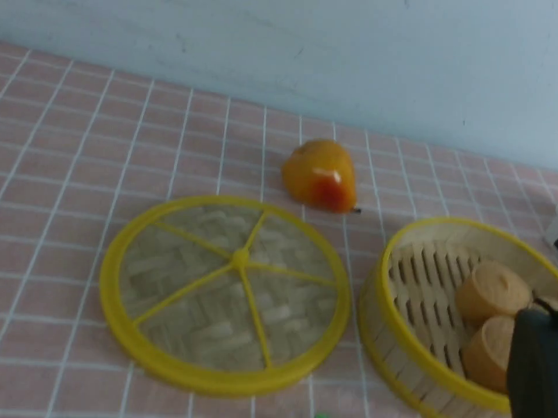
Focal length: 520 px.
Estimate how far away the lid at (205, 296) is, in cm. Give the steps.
True span ~ 21.9 cm
Opposite edges: (102, 296), (350, 296)
Apparent span = 350 - 102 = 248 px
Distance = focal length * true span / apparent span = 520 * 21.9 / 248 = 45.9 cm
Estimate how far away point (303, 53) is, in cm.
69.6
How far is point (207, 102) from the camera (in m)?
0.692
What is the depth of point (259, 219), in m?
0.532
